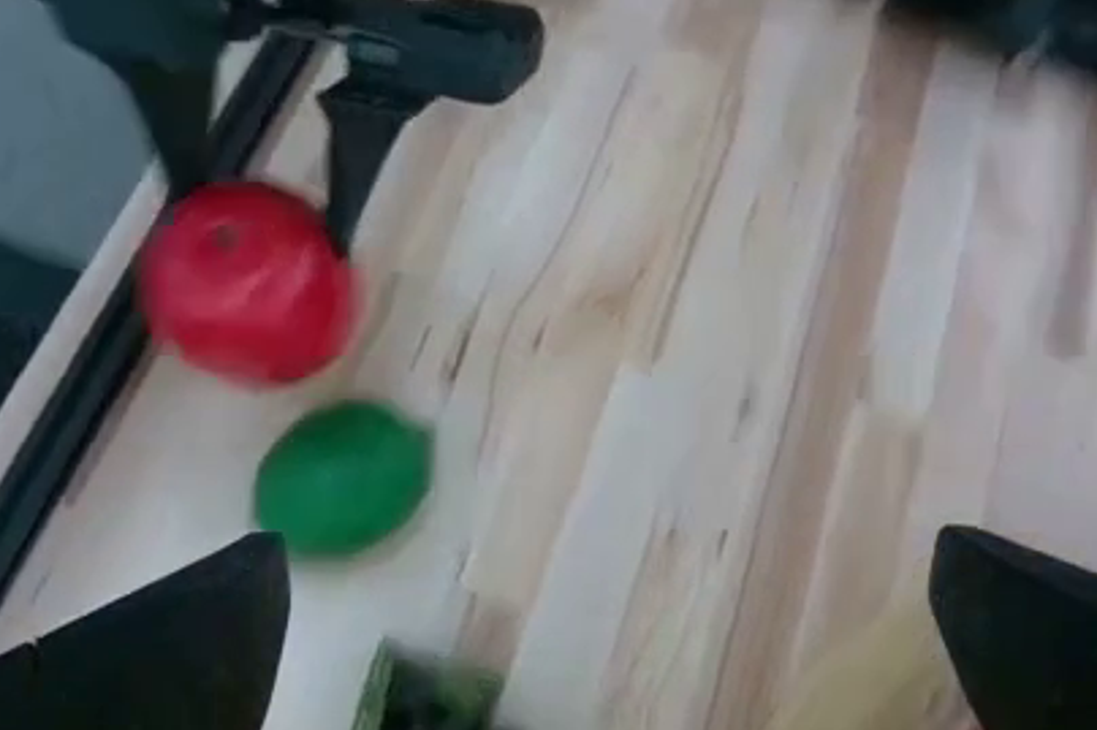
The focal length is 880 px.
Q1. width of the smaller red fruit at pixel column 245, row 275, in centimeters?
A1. Close to 8 cm.

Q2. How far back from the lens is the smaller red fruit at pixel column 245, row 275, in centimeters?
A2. It's 33 cm away.

